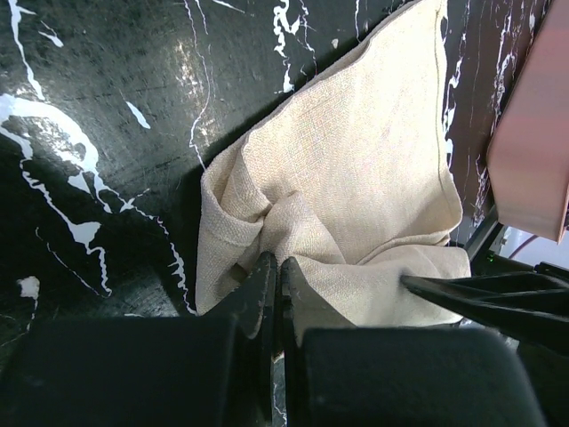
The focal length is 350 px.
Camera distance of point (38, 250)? Point (38, 250) sits about 98 millimeters away.
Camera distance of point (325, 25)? Point (325, 25) sits about 156 millimeters away.
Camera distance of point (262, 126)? Point (262, 126) sits about 142 millimeters away.
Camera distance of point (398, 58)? Point (398, 58) sits about 206 millimeters away.
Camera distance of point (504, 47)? Point (504, 47) sits about 344 millimeters away.
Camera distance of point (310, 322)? Point (310, 322) sits about 76 millimeters away.
